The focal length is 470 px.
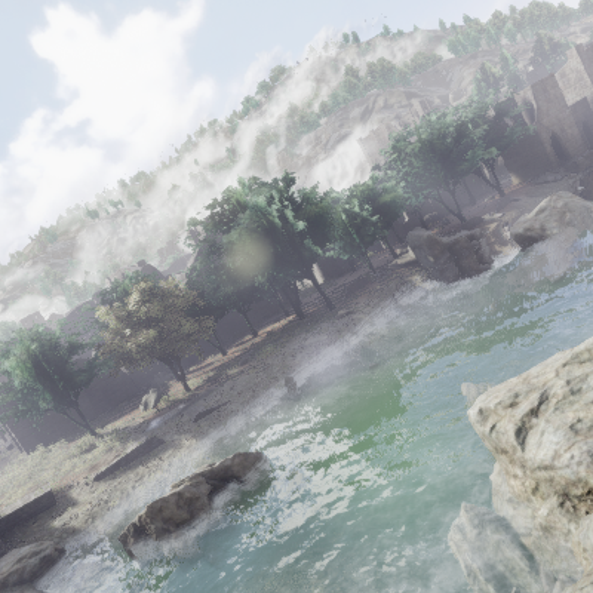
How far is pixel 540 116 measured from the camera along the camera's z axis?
5558 centimetres

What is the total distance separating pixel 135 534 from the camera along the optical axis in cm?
1716

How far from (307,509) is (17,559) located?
1195 cm

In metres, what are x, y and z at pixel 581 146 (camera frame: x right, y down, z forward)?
(33.68, -17.73, 57.69)

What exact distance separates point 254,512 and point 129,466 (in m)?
10.1

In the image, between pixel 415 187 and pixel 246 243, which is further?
pixel 415 187

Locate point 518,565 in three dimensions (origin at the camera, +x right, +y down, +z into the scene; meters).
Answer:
(4.59, 5.61, 9.95)

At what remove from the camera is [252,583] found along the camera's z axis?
45.1 ft

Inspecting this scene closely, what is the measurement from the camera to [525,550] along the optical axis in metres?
10.2

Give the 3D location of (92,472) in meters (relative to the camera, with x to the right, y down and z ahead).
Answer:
(-11.21, 9.67, 25.50)

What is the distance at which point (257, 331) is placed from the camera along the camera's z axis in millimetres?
46220

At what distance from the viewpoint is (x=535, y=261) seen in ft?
96.7

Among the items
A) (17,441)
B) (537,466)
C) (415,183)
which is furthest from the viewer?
(415,183)

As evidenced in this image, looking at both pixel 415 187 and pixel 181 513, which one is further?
pixel 415 187

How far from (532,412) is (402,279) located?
31109 millimetres

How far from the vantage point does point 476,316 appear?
28.1 meters

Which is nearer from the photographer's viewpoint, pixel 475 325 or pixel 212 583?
pixel 212 583

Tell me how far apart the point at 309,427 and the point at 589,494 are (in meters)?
15.1

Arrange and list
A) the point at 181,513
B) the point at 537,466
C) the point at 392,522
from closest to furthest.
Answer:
the point at 537,466
the point at 392,522
the point at 181,513

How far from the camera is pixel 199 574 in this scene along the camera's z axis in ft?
51.5

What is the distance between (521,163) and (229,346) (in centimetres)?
4203

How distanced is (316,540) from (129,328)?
2031 cm

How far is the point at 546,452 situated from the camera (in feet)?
31.0
